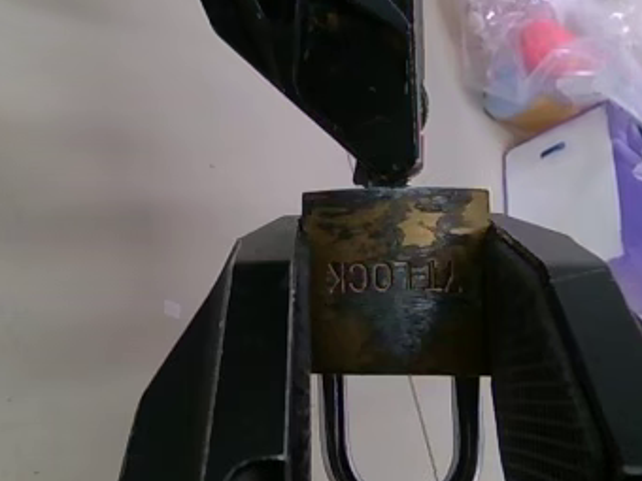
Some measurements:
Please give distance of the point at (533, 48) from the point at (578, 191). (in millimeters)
91

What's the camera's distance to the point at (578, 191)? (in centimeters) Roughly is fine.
35

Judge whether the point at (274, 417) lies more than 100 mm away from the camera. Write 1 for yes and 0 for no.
0

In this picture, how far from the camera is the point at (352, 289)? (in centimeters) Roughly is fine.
9

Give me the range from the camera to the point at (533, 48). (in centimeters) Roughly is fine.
39

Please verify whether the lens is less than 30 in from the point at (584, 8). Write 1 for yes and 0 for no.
1

